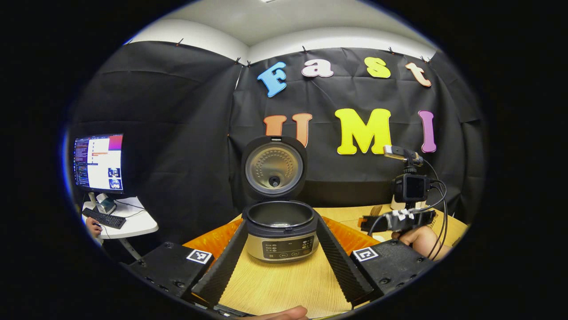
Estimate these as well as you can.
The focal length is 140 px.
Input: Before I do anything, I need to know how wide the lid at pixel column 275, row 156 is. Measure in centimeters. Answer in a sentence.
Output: The width of the lid at pixel column 275, row 156 is 20.6 cm.
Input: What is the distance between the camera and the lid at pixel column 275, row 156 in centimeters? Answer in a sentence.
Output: The camera sees the lid at pixel column 275, row 156 at a depth of 44.3 cm.
